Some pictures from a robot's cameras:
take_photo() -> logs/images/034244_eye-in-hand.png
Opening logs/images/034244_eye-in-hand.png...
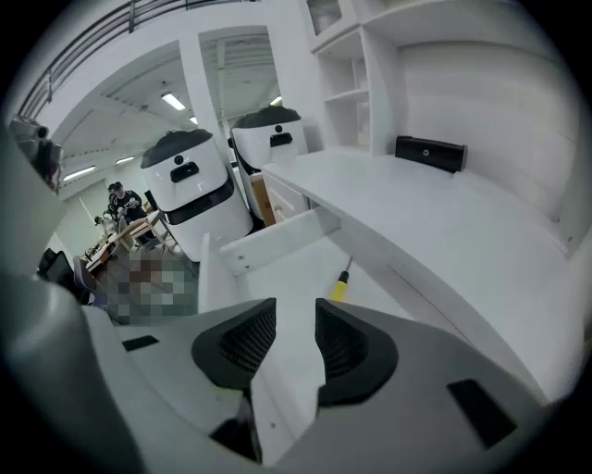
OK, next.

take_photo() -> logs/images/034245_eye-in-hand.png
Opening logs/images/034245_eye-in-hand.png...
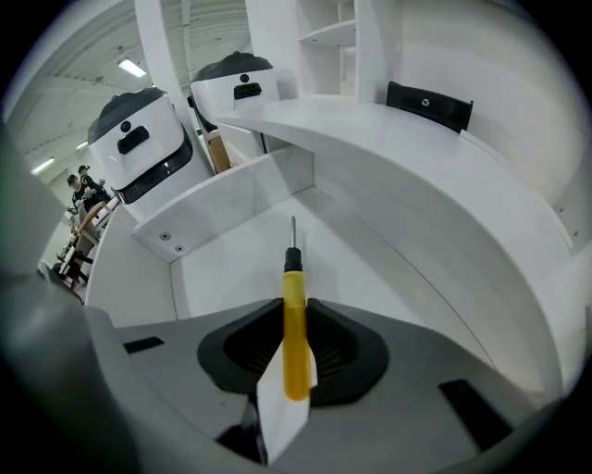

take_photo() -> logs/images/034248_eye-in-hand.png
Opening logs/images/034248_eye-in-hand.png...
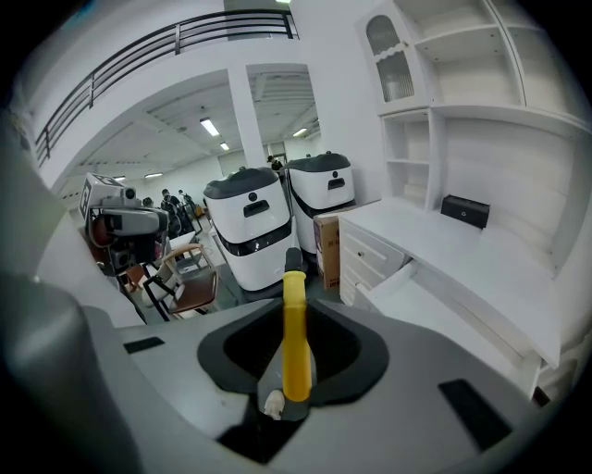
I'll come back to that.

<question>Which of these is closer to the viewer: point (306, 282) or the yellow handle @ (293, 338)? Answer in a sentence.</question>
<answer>Pretty sure it's the yellow handle @ (293, 338).</answer>
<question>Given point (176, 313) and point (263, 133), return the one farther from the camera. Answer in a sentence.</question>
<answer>It's point (263, 133).</answer>
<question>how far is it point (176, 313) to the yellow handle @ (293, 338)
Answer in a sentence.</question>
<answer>It's about 108.5 centimeters.</answer>
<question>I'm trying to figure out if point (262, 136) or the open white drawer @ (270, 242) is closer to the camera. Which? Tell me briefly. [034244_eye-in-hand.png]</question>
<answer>The open white drawer @ (270, 242), by the look of it.</answer>
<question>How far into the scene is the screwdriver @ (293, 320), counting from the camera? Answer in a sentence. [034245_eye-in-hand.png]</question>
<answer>I'd say 9.6 centimeters.</answer>
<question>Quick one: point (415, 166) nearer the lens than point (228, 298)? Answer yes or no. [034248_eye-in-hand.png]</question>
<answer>yes</answer>
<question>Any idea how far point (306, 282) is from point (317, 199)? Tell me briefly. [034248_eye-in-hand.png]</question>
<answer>Approximately 73.8 centimeters.</answer>
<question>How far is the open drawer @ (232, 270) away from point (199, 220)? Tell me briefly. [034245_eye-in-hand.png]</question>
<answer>Just about 7.9 centimeters.</answer>
